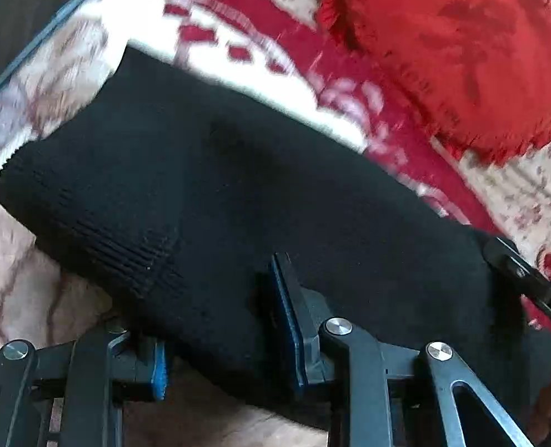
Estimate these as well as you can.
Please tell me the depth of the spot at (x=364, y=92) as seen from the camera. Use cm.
approximately 25.0 cm

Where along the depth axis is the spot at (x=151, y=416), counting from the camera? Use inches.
approximately 4.8 in

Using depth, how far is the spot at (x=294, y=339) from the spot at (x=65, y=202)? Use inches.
approximately 3.1 in

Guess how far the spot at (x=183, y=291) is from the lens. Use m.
approximately 0.100 m

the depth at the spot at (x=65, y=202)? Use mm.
approximately 91 mm

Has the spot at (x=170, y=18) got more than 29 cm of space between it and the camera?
no

